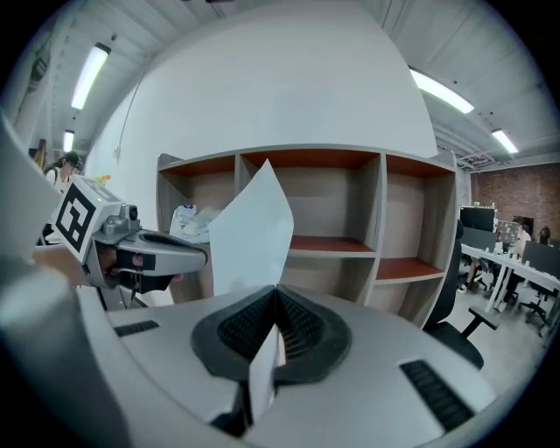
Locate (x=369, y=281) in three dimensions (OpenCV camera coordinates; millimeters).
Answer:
(203, 133, 249)

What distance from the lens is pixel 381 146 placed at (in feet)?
1.029

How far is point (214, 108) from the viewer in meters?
0.402

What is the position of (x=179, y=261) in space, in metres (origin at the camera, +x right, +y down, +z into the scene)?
(-0.116, 0.046, 0.130)

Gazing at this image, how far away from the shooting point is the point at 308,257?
0.397 metres

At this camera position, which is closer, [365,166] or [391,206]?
[365,166]

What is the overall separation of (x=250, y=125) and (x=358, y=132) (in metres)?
0.347

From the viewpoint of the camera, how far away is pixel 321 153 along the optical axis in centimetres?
26.0

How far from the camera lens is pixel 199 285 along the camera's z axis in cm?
50.9

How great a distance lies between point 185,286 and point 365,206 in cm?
69.9

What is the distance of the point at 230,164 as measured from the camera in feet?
1.127

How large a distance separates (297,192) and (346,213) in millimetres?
156

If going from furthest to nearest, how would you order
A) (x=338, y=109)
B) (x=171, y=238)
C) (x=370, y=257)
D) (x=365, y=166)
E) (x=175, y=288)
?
(x=175, y=288) > (x=338, y=109) > (x=365, y=166) > (x=370, y=257) > (x=171, y=238)

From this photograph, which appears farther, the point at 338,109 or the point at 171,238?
the point at 338,109

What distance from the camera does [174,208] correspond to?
404 mm

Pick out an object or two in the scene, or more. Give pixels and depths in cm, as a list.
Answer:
- shelf (350,246): 28.8 cm

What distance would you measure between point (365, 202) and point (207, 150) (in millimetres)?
550

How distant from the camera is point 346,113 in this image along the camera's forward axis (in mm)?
321
